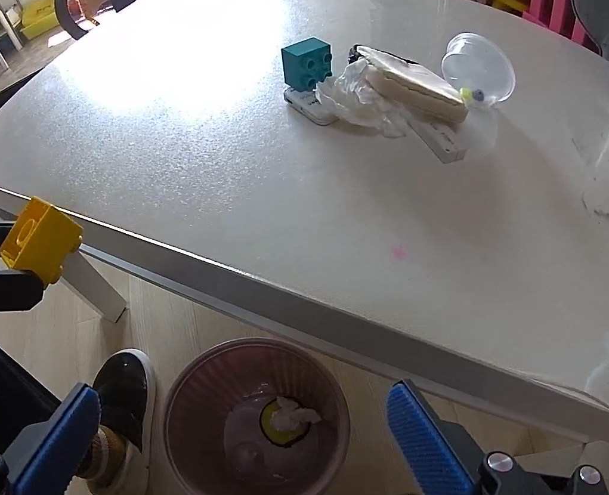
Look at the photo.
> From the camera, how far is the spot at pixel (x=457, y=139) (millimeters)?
It's 227 millimeters away.
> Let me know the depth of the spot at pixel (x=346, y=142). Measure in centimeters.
It's about 23.6 centimeters away.
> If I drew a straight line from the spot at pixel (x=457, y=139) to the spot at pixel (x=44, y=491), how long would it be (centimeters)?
Looks like 27.0 centimeters.
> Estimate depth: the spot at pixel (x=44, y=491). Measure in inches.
The spot at pixel (x=44, y=491) sits about 2.2 inches away.
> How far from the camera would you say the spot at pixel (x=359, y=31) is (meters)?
Somewhere near 0.337 meters.
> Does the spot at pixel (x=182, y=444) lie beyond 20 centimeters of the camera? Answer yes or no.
Yes.
